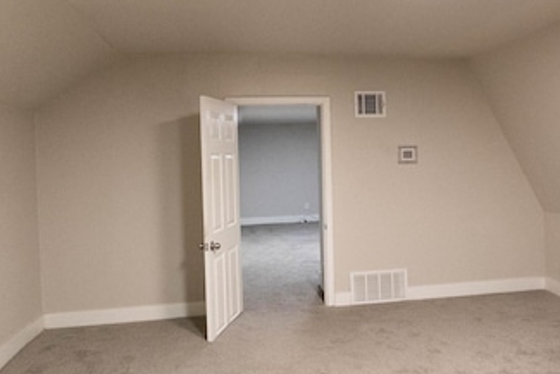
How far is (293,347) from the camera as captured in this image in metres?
3.92

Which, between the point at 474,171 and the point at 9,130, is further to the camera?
the point at 474,171

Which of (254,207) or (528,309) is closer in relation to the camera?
(528,309)

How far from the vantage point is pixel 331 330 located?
4.25 metres

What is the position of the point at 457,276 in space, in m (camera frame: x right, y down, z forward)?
(1.80, 0.90, 4.96)

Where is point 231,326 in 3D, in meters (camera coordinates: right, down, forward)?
(-0.39, 1.19, 4.47)

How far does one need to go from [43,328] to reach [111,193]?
1275 millimetres

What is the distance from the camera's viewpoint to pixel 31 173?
4.56m

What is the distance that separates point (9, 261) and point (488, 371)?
11.7ft

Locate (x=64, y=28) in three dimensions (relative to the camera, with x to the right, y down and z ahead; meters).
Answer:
(-1.38, -1.04, 3.47)

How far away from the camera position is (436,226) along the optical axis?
493 cm

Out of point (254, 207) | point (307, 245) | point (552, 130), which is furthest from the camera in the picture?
point (254, 207)

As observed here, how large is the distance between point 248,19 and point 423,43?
1588 mm

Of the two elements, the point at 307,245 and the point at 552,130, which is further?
the point at 307,245

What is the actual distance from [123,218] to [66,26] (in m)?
1.83

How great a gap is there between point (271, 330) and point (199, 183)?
146 centimetres

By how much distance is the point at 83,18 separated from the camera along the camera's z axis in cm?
347

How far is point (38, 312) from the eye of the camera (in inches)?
183

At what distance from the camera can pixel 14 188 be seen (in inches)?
167

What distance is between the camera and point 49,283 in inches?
186

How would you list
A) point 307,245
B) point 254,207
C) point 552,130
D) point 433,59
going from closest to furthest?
point 552,130 < point 433,59 < point 307,245 < point 254,207

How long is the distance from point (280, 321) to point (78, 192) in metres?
2.09

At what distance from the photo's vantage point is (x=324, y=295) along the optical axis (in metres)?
5.04
